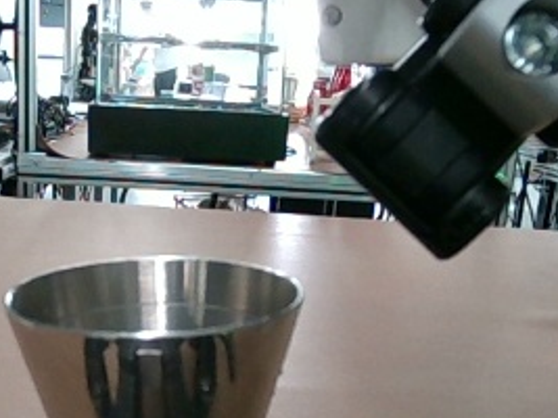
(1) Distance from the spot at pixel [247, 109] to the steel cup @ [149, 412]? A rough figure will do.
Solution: 1.94 m
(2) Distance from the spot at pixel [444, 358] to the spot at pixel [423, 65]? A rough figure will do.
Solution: 0.55 m
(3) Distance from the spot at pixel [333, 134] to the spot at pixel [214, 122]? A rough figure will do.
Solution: 1.81 m
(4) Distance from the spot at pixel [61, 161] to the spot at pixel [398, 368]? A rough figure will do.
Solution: 1.36 m
